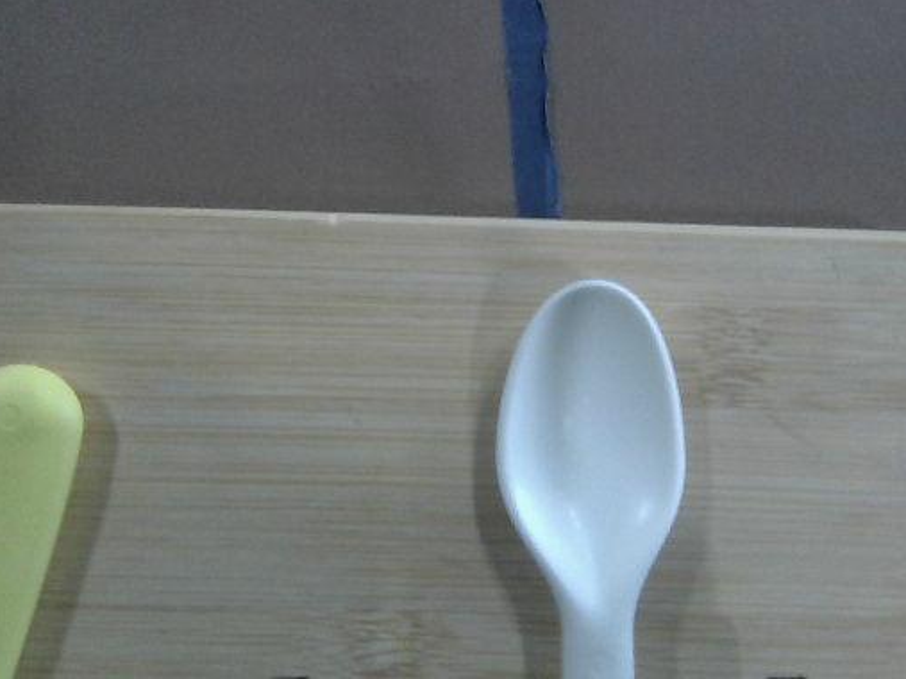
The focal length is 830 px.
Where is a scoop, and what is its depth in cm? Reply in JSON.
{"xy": [590, 424], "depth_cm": 14.7}
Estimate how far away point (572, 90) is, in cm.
17.6
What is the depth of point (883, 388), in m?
0.16
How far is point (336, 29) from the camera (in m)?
0.18
